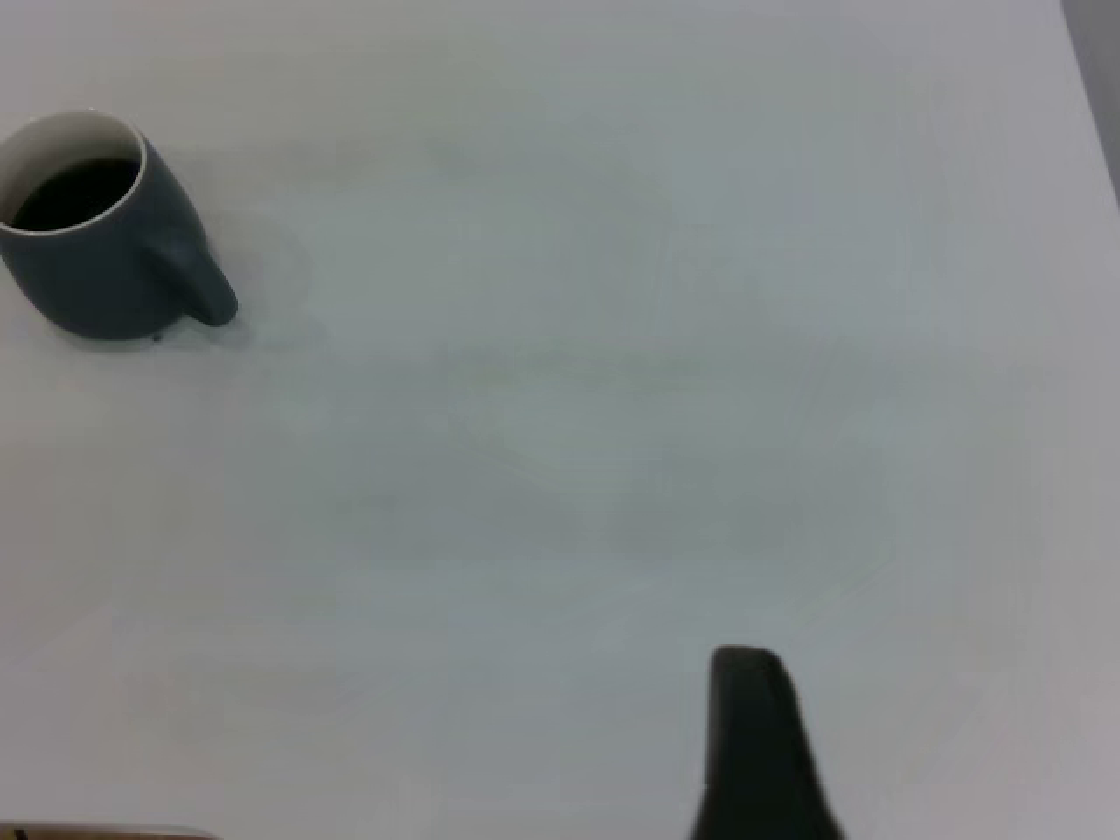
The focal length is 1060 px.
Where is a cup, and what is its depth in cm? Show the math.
Pixel: (97, 254)
Opposite edges: (45, 118), (146, 337)
Size in pixels = sqrt((146 - 45)**2 + (337 - 118)**2) = 241 px
Actual size ~ 11.3 cm
Depth = focal length * actual size / size in pixels = 1060 * 11.3 / 241 = 49.7 cm
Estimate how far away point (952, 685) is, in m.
0.462
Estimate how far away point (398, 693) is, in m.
0.456
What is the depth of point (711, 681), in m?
0.459
